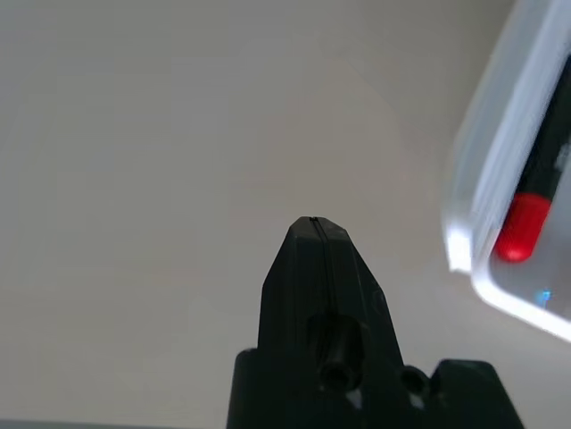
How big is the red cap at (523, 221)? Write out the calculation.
Actual span ≈ 3.4 cm
Endpoints: (508, 261), (535, 194)
Span in the image = √((535 − 508)² + (261 − 194)²) = 72 px
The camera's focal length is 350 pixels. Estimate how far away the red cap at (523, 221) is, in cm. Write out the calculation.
Depth = focal length × actual span / span in the image = 350 × 3.4 / 72 = 16.5 cm
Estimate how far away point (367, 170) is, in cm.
19.8
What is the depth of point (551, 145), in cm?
17.1
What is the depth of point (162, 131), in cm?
22.3
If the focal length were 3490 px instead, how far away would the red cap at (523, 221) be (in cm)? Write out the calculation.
Depth = focal length × actual span / span in the image = 3490 × 3.4 / 72 = 164.8 cm
